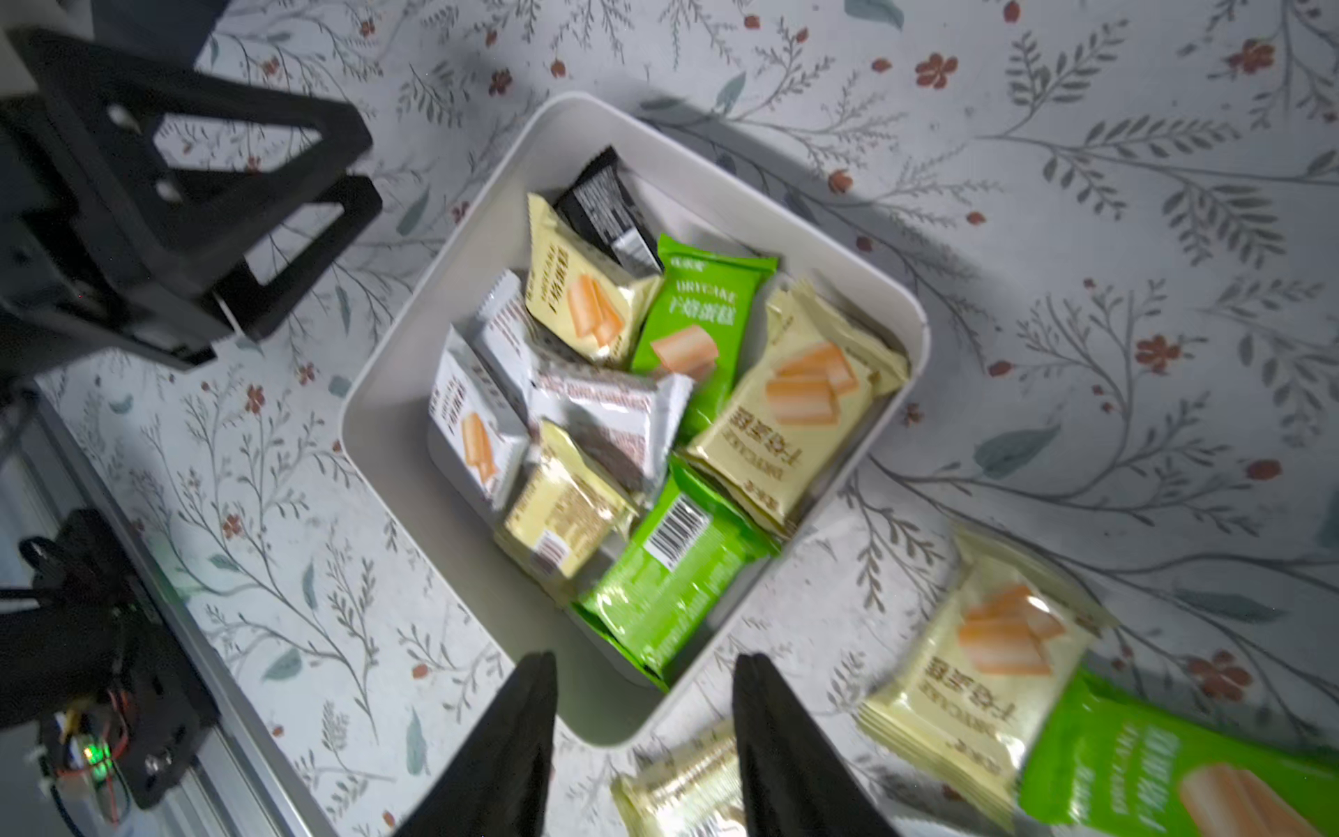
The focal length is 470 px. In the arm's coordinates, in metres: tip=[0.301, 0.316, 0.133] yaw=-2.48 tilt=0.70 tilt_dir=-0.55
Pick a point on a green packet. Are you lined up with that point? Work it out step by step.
Green packet: at (667, 572)
Spot straight below the gripper: (717, 596)
Gap right in the picture ≈ -0.019 m
Gap up in the picture ≈ 0.008 m
Picture right, in the arm's axes = (cos(yaw), sin(yaw)) = (cos(-2.48), sin(-2.48)) = (-0.789, -0.614)
Picture up, in the arm's axes = (-sin(yaw), cos(yaw)) = (0.614, -0.789)
Move = gap right × picture right + gap up × picture up = -0.019 × (-0.789, -0.614) + 0.008 × (0.614, -0.789) = (0.020, 0.005) m
Goal = tip + move = (0.301, 0.316) + (0.020, 0.005) = (0.321, 0.321) m
Length of the move = √(0.020² + 0.005²) = 0.021 m
Lined up (within 0.02 m)? 0.021 ≥ 0.02, so no
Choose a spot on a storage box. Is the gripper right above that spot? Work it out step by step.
Storage box: at (464, 246)
Spot straight below the gripper: (717, 596)
Gap right in the picture ≈ -0.111 m
Gap up in the picture ≈ 0.141 m
Picture right, in the arm's axes = (cos(yaw), sin(yaw)) = (cos(-2.48), sin(-2.48)) = (-0.789, -0.614)
Picture up, in the arm's axes = (-sin(yaw), cos(yaw)) = (0.614, -0.789)
Move = gap right × picture right + gap up × picture up = -0.111 × (-0.789, -0.614) + 0.141 × (0.614, -0.789) = (0.174, -0.043) m
Goal = tip + move = (0.301, 0.316) + (0.174, -0.043) = (0.475, 0.273) m
Length of the move = √(0.174² + (-0.043)²) = 0.179 m
Lined up (within 0.02 m)? 0.179 ≥ 0.02, so no
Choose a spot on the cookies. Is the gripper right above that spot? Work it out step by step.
Cookies: at (616, 420)
Spot straight below the gripper: (717, 596)
Gap right in the picture ≈ -0.040 m
Gap up in the picture ≈ 0.064 m
Picture right, in the arm's axes = (cos(yaw), sin(yaw)) = (cos(-2.48), sin(-2.48)) = (-0.789, -0.614)
Picture up, in the arm's axes = (-sin(yaw), cos(yaw)) = (0.614, -0.789)
Move = gap right × picture right + gap up × picture up = -0.040 × (-0.789, -0.614) + 0.064 × (0.614, -0.789) = (0.071, -0.026) m
Goal = tip + move = (0.301, 0.316) + (0.071, -0.026) = (0.372, 0.290) m
Length of the move = √(0.071² + (-0.026)²) = 0.076 m
Lined up (within 0.02 m)? 0.076 ≥ 0.02, so no
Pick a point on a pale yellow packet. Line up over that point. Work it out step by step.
Pale yellow packet: at (992, 653)
Spot straight below the gripper: (717, 596)
Gap right in the picture ≈ 0.096 m
Gap up in the picture ≈ -0.017 m
Picture right, in the arm's axes = (cos(yaw), sin(yaw)) = (cos(-2.48), sin(-2.48)) = (-0.789, -0.614)
Picture up, in the arm's axes = (-sin(yaw), cos(yaw)) = (0.614, -0.789)
Move = gap right × picture right + gap up × picture up = 0.096 × (-0.789, -0.614) + (-0.017) × (0.614, -0.789) = (-0.086, -0.046) m
Goal = tip + move = (0.301, 0.316) + (-0.086, -0.046) = (0.215, 0.270) m
Length of the move = √((-0.086)² + (-0.046)²) = 0.098 m
Lined up to begin with (within 0.02 m)? 0.098 ≥ 0.02, so no
